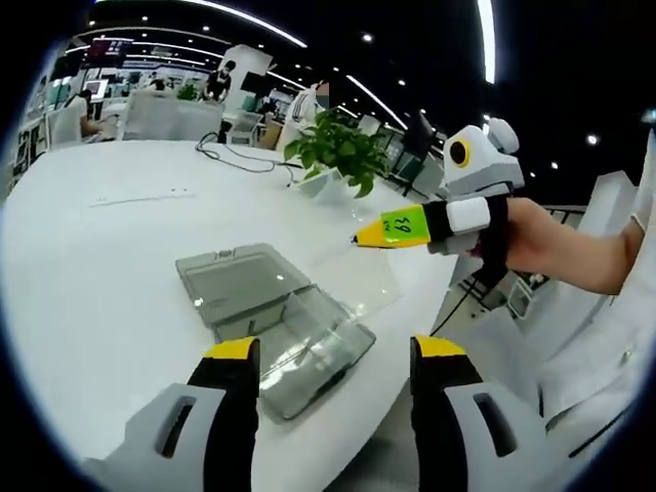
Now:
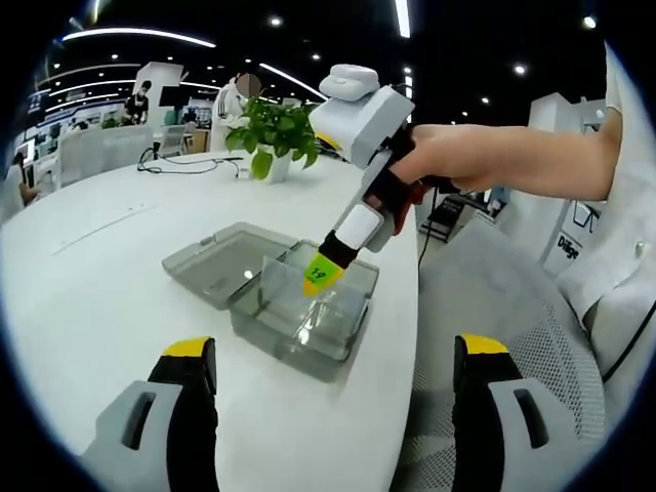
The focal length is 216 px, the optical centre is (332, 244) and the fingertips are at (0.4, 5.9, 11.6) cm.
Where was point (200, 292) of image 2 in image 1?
[197, 304]
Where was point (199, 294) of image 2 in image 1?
[196, 306]
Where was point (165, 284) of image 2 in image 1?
[172, 283]
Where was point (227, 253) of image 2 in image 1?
[239, 271]
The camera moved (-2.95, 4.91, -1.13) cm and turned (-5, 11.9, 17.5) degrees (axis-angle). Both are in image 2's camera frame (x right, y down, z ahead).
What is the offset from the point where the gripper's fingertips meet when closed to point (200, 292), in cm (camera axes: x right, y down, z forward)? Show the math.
In image 1: (197, 304)
Lens distortion: too large to triangulate
Estimated depth ≈ 18.2 cm
Right of the camera ≈ -13.2 cm
Down from the camera ≈ 4.8 cm
From the fingertips = (right, down, depth) − fingertips = (-13.2, 4.8, 18.2) − (0.4, 5.9, 11.6) = (-13.6, -1.1, 6.6) cm
Between the fingers? no
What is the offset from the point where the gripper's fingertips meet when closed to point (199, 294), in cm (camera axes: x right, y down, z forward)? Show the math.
In image 1: (196, 306)
Lens distortion: too large to triangulate
Estimated depth ≈ 18.1 cm
Right of the camera ≈ -13.3 cm
Down from the camera ≈ 5.0 cm
From the fingertips = (right, down, depth) − fingertips = (-13.3, 5.0, 18.1) − (0.4, 5.9, 11.6) = (-13.7, -0.9, 6.5) cm
Between the fingers? no
